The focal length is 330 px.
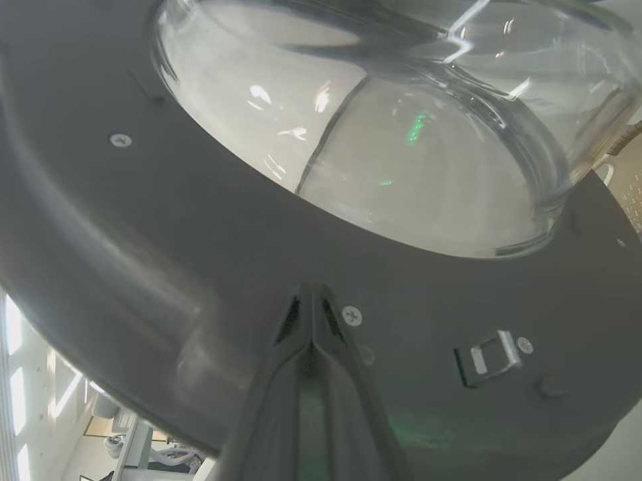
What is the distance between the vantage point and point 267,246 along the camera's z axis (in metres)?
0.112

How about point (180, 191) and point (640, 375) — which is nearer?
point (180, 191)

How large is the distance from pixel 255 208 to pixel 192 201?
2.2cm

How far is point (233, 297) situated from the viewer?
0.102m

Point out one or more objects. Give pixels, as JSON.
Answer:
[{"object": "latch", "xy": [487, 357]}]

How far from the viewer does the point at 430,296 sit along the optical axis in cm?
12.5

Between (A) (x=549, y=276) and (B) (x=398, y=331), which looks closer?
(B) (x=398, y=331)

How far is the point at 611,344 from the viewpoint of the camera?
14.4 centimetres

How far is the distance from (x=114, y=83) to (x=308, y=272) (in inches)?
4.21

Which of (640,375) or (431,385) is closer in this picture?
(431,385)

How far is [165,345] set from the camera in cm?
9.8

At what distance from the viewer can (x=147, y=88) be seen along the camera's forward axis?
13.2 centimetres

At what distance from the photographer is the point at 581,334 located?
0.142 m

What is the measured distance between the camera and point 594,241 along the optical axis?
0.180 m

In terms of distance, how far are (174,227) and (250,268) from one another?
2.9 cm

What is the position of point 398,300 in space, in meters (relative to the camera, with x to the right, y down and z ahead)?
(0.028, 0.022, 0.120)

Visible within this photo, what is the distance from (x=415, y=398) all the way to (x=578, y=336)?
0.088 metres

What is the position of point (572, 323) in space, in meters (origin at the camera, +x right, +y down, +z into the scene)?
(0.109, 0.036, 0.143)
